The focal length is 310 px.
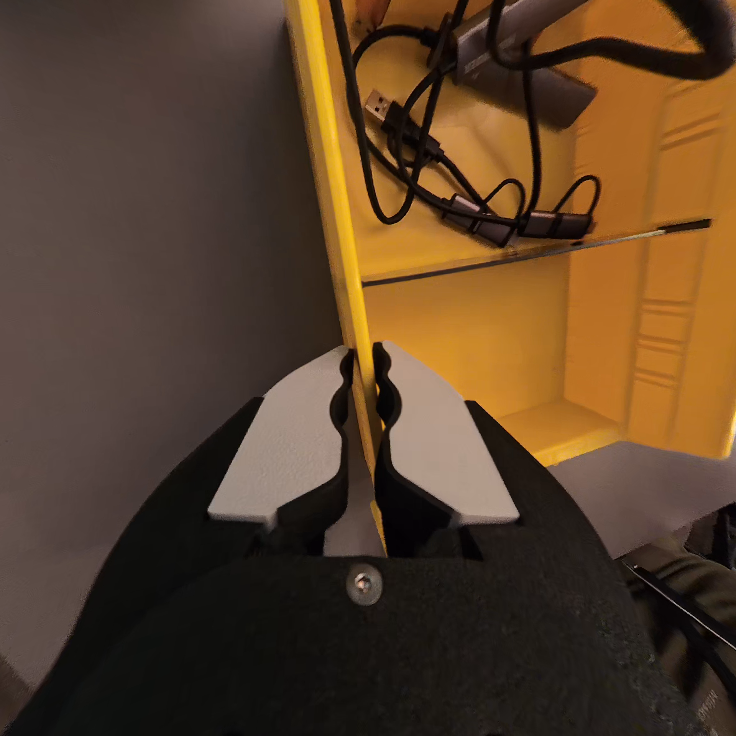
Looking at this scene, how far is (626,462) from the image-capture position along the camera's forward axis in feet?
1.067

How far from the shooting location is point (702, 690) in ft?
0.986

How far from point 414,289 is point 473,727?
7.87 inches

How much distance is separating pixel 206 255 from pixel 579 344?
0.898 feet

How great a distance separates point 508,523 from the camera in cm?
6.3

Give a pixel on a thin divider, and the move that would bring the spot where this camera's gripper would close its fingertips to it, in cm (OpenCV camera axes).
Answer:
(518, 255), offset (8.9, -5.7, 3.7)

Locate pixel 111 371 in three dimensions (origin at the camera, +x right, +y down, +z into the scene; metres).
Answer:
(-0.147, 0.002, 0.176)

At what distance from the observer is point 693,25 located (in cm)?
6.6

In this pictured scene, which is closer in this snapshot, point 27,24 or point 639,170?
point 27,24

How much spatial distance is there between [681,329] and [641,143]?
113mm

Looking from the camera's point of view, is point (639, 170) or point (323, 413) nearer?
point (323, 413)

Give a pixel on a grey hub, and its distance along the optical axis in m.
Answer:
(552,95), 0.185 m

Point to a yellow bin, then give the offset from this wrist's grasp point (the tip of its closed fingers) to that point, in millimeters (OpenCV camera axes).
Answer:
[338, 207], offset (-9, -45, -41)

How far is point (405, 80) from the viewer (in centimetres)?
17.6

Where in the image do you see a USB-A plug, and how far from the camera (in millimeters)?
(376, 104), 169 millimeters

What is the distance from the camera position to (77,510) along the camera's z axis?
0.191 meters

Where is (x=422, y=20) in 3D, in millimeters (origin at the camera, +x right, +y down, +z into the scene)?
(29, -186, 165)

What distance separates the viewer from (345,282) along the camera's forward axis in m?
0.114

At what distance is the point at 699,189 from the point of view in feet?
0.540

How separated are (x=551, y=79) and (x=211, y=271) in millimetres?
225

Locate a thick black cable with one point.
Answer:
(637,55)

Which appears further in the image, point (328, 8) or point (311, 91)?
point (328, 8)
